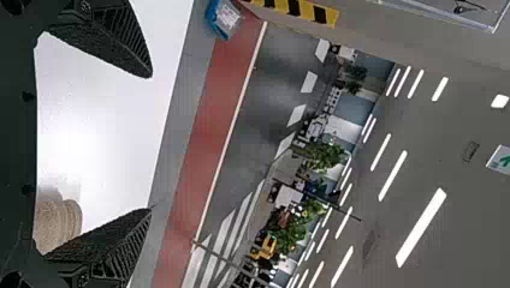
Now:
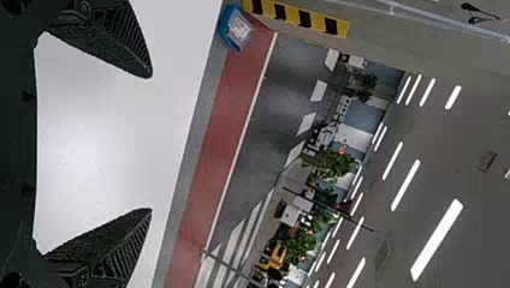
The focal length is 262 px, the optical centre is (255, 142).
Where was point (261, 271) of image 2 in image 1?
[252, 261]
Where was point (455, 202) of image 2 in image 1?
[439, 190]
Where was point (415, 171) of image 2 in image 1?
[402, 161]
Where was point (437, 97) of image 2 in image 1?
[424, 89]
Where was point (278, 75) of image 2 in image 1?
[268, 65]
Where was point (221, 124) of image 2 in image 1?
[210, 114]
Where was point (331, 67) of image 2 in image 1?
[321, 59]
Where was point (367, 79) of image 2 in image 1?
[357, 71]
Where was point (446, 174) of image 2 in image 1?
[432, 164]
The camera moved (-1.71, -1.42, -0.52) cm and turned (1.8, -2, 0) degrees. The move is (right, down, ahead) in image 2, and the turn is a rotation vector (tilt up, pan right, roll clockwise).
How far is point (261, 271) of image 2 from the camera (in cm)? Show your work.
In image 1: (252, 261)
Lens distortion: small
Without the rotation = (252, 261) rotated by (-1.8, 2, 0) degrees = (261, 271)
Disparity in x = 261 - 261 = 0 px, too small to triangulate
Depth by eye: about 853.1 cm
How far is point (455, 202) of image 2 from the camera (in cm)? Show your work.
In image 1: (439, 190)
Lens distortion: small
Without the rotation = (439, 190) rotated by (-1.8, 2, 0) degrees = (454, 200)
Disparity in y = 200 - 202 = -2 px, too small to triangulate
Depth by eye: about 333.3 cm
